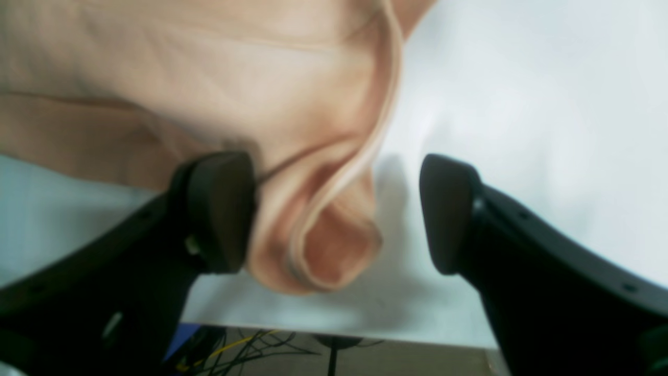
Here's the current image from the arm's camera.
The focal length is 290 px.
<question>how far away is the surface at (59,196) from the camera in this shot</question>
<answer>That's 150 mm.</answer>
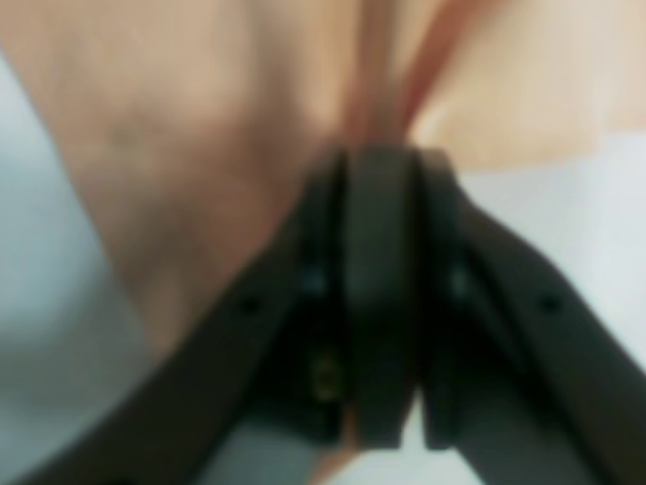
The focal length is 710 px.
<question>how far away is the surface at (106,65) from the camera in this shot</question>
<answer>That's 134 mm.</answer>
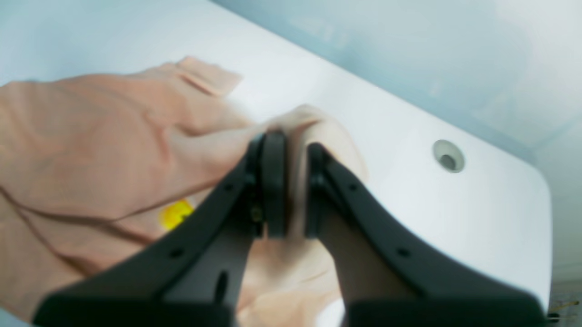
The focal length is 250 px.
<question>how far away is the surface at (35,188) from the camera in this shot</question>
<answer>That's 288 mm.</answer>
